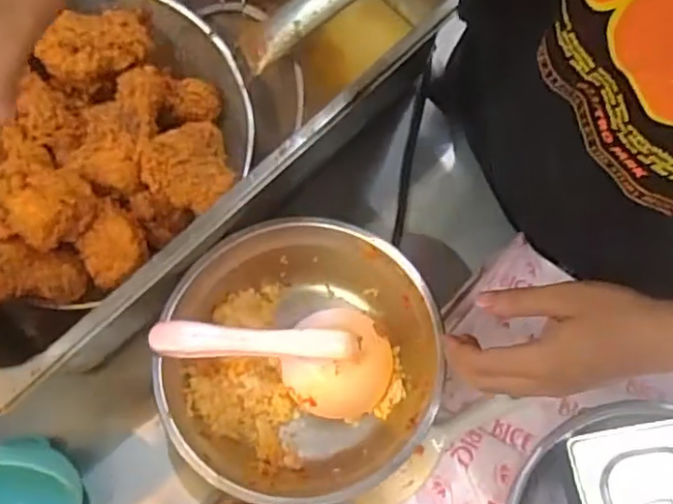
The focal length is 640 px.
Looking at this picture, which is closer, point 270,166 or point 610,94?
point 610,94

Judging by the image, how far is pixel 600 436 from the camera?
1.692 ft

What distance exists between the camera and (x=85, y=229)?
1.722ft

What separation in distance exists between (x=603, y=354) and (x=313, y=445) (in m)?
0.26

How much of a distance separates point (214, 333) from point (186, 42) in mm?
281

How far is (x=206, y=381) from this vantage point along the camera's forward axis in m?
0.55

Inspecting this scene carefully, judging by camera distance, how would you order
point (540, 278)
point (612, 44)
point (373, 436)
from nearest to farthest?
point (612, 44), point (373, 436), point (540, 278)

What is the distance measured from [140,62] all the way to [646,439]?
1.730 ft

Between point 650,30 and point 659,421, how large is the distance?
0.36 metres

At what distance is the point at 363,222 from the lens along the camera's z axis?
0.79 m

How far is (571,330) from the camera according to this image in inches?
16.24

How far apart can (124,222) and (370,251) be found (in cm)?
20.8

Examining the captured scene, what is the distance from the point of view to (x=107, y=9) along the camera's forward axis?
590 millimetres

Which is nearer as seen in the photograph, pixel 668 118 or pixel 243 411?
pixel 668 118

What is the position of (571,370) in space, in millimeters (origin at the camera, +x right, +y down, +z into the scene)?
(151, 77, 414)

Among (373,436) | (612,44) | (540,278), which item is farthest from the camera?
(540,278)

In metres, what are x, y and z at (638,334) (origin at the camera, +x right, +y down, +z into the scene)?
(0.187, 0.052, 0.403)

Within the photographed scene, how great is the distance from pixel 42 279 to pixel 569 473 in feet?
1.54

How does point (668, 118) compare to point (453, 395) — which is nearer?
point (668, 118)

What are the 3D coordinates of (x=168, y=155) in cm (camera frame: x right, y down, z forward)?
(-13.6, -7.6, 52.0)

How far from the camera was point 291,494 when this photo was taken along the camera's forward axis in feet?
1.56

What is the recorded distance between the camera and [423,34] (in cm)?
52.0

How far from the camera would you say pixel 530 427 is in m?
0.56
